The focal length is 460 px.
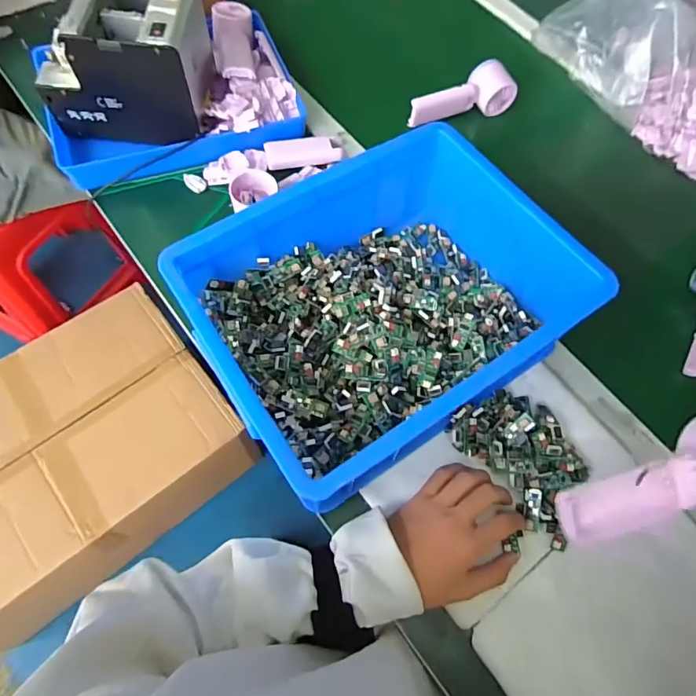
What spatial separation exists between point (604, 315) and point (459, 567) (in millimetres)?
522

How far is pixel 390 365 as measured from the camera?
1.436ft

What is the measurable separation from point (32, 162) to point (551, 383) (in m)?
0.884

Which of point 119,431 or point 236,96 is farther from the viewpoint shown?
point 119,431

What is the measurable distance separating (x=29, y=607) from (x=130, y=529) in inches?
6.68

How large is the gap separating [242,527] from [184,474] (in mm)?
181

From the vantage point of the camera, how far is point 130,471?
83.5 cm

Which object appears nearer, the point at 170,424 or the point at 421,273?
the point at 421,273

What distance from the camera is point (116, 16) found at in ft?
1.680

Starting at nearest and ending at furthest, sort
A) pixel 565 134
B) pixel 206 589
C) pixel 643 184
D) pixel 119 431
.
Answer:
pixel 206 589
pixel 643 184
pixel 565 134
pixel 119 431

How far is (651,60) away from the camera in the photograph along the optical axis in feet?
2.103

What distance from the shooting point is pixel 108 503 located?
81.2cm

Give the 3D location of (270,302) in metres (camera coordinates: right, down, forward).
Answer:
(-0.081, -0.047, 0.479)

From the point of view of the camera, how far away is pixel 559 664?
15.91 inches

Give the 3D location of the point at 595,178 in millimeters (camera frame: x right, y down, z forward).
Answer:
(389, -266, 721)

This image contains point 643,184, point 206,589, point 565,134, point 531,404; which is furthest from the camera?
point 565,134

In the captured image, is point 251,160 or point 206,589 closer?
point 206,589

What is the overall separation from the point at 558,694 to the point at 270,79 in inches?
29.54

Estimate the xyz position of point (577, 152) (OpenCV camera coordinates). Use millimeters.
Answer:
(372, -317, 742)

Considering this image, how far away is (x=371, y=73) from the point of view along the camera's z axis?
0.780 meters

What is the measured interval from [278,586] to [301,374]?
17.5 centimetres

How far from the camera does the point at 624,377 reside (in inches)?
28.10

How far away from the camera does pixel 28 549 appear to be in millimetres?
753
